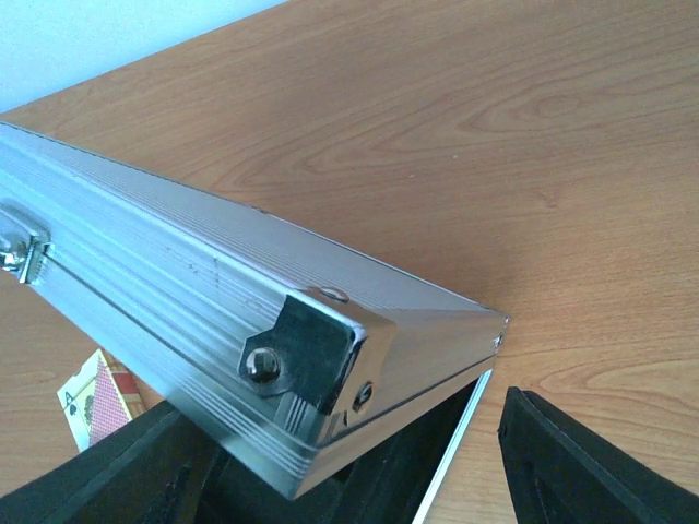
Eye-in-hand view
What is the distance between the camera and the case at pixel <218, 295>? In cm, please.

The case at pixel <218, 295> sits about 8.1 centimeters away.

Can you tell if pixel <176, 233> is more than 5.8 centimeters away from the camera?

Yes

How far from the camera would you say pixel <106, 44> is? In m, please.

Somewhere near 0.507 meters.

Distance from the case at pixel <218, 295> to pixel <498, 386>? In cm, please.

About 24.3 centimeters.

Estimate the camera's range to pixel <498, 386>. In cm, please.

Estimated at 27.7 centimeters.

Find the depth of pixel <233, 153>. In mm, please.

Roughly 421 millimeters.

